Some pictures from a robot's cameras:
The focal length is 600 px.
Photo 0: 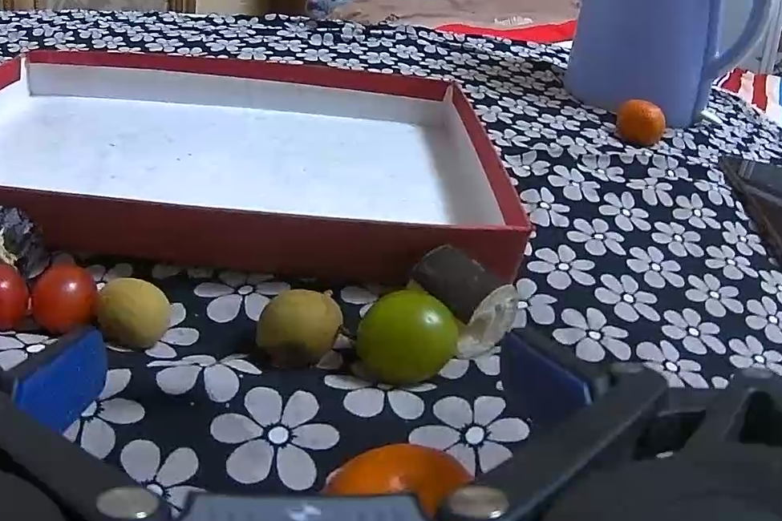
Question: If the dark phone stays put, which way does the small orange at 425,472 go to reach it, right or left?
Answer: right

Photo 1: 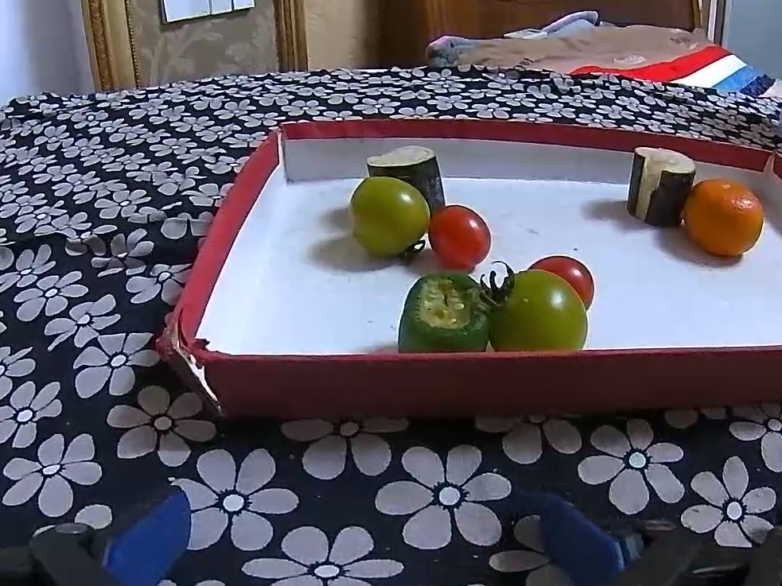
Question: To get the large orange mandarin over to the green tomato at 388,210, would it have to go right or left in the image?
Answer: left

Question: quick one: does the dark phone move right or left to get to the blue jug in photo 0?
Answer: left

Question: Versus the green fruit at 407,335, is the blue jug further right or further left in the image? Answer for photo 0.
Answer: right

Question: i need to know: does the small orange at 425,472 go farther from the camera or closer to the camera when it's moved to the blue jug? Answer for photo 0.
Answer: farther

